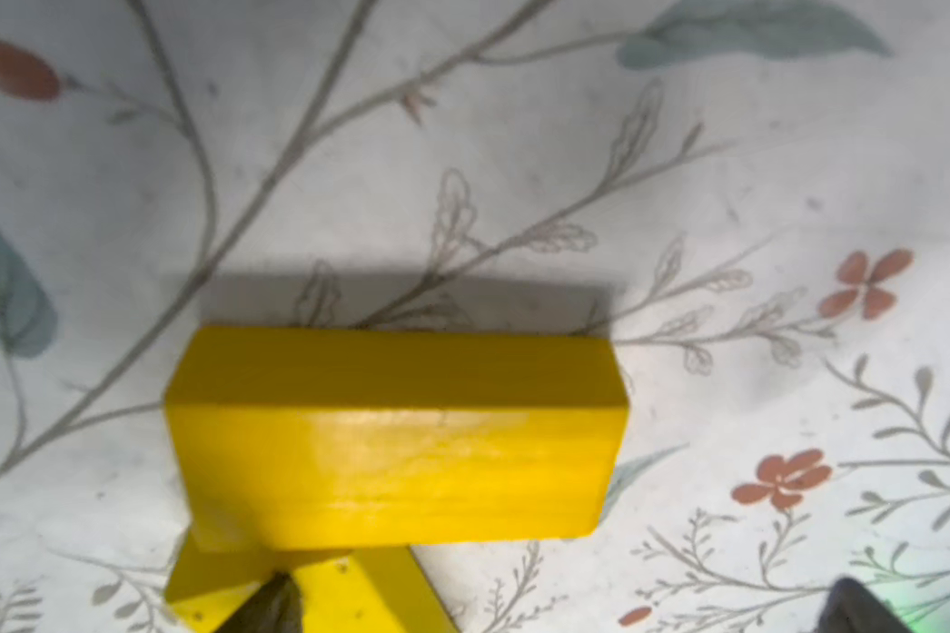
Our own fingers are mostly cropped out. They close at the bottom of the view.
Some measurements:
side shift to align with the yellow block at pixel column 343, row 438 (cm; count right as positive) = -3.0
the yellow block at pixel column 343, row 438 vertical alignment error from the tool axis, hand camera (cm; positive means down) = -3.2
